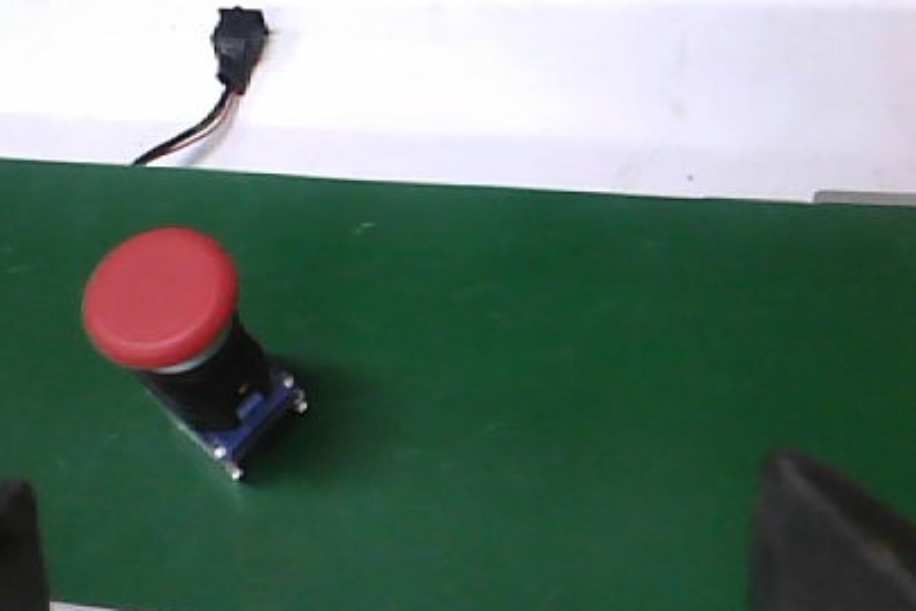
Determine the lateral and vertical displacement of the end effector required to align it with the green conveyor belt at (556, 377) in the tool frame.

4.5cm right, 7.6cm down

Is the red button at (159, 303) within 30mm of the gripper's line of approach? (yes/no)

no

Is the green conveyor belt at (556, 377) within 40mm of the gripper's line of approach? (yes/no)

no

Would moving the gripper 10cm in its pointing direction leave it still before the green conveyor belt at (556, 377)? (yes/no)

yes

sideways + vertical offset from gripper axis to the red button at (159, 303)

5.5cm left, 2.8cm down

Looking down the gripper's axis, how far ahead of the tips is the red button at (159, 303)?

about 13.1cm

